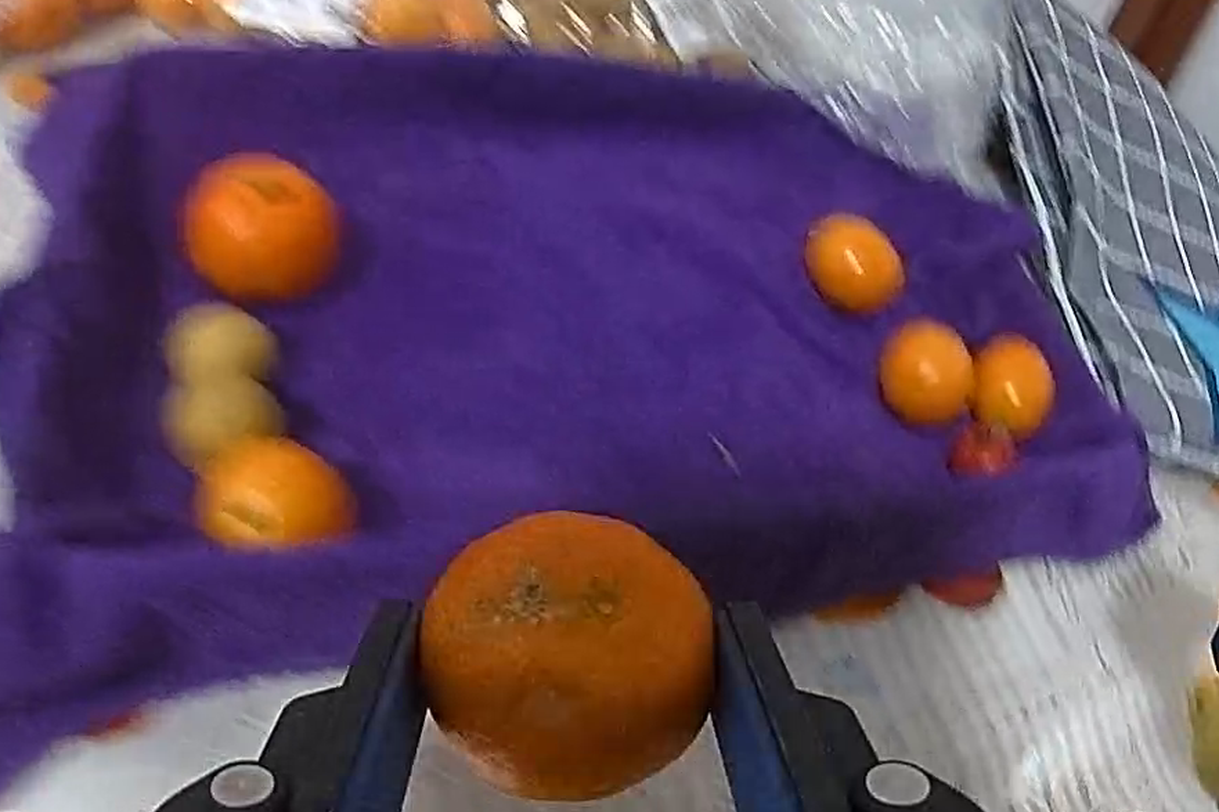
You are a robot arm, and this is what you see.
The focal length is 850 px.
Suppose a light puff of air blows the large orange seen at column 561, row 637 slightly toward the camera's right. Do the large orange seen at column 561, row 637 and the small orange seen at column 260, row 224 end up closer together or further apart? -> further apart
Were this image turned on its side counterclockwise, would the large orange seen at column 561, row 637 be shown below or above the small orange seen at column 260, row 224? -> above
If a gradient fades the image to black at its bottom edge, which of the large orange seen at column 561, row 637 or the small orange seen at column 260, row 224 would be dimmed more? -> the large orange
